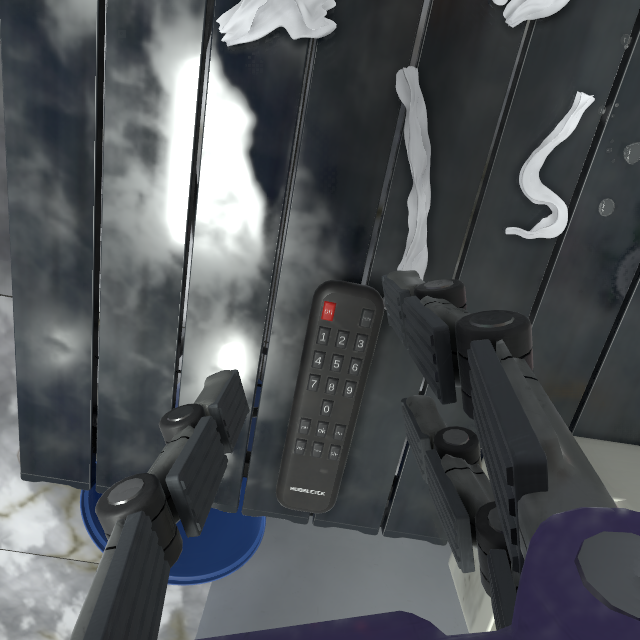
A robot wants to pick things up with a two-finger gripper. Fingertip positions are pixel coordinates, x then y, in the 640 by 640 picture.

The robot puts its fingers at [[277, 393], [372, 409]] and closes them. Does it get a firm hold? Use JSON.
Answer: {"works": true}

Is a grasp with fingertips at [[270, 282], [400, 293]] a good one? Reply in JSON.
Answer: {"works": false, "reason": "off_balance"}

